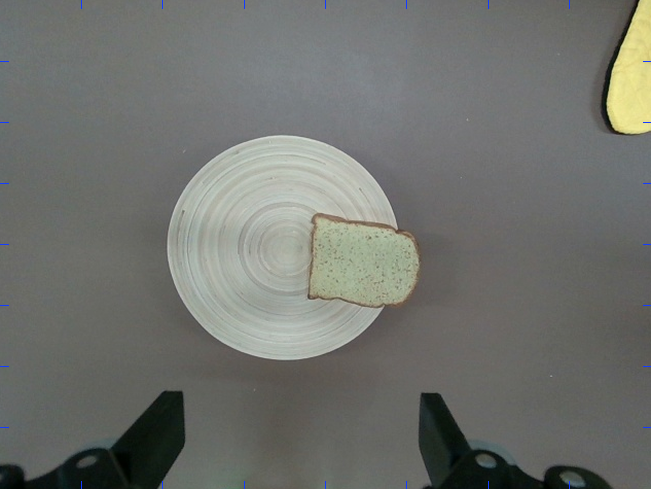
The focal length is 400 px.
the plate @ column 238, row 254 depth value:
0.539 meters
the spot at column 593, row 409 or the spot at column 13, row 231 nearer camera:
The spot at column 13, row 231
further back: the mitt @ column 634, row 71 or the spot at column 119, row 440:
The mitt @ column 634, row 71
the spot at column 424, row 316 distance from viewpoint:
0.580 meters
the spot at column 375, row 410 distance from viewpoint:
0.611 meters
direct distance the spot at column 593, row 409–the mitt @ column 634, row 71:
0.498 meters
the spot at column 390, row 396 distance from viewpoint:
0.607 meters
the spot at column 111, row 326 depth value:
0.568 meters
